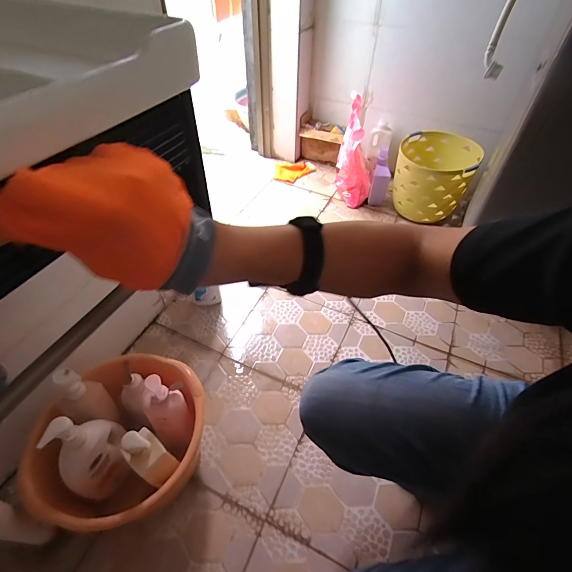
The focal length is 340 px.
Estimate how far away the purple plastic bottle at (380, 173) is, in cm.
148.0
